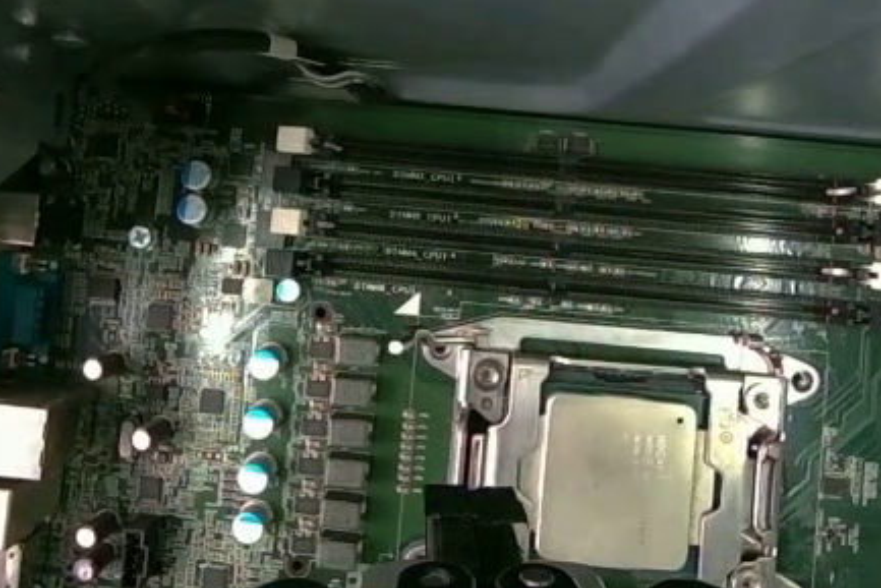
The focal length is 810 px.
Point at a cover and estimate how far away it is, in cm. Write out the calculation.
Location: (491, 440)
Edges: (450, 451), (777, 474)
Span in the image = √((777 − 450)² + (474 − 451)²) = 328 px
Actual span ≈ 8.2 cm
Distance from the camera = focal length × actual span / span in the image = 810 × 8.2 / 328 = 20.2 cm
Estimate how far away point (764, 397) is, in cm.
20.2
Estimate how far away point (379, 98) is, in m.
0.213
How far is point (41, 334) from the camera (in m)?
0.211
